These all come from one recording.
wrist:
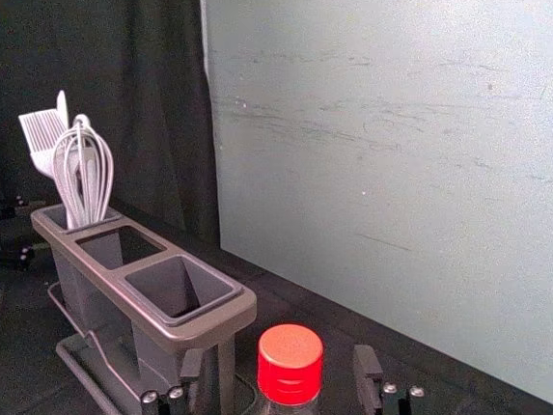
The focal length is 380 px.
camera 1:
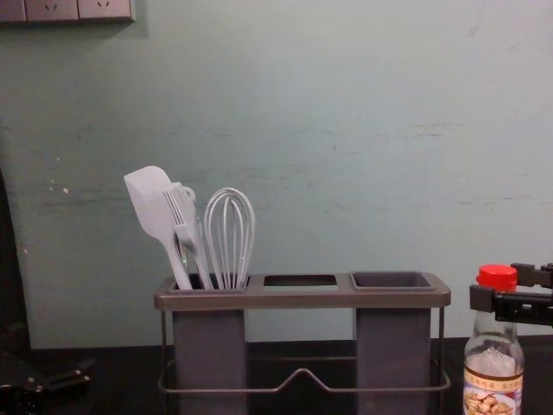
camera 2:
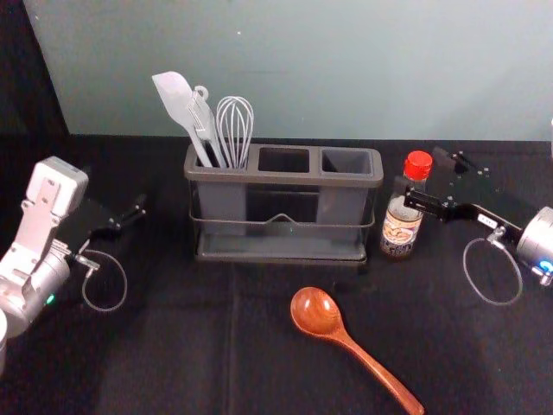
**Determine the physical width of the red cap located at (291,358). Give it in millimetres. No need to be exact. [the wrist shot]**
29

